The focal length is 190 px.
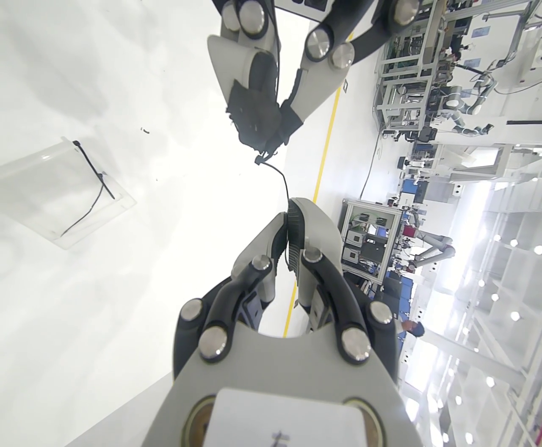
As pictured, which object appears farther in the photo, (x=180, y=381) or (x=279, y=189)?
(x=279, y=189)

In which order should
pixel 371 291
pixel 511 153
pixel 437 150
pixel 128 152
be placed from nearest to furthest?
pixel 128 152 < pixel 371 291 < pixel 511 153 < pixel 437 150

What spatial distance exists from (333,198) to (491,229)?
15.539 feet

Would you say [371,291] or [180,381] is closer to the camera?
[180,381]

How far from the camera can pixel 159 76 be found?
29.6 cm

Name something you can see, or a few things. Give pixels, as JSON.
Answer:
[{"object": "zip tie", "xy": [286, 184]}, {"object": "clear plastic tray", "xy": [39, 191]}]

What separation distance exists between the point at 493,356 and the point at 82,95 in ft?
23.457

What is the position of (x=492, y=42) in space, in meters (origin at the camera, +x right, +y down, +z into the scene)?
(3.683, -2.989, 3.345)

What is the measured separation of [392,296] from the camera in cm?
302.6

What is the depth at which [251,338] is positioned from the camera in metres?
0.061

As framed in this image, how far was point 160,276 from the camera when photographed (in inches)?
14.45

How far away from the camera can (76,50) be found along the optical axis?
0.738 feet

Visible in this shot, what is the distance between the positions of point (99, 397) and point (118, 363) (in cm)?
5.6

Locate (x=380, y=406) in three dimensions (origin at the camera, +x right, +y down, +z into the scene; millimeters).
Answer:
(24, 51, 49)

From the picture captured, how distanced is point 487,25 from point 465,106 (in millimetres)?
1706

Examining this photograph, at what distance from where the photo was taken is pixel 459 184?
5160 millimetres

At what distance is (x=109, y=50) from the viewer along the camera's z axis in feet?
0.810

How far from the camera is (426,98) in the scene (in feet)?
10.214
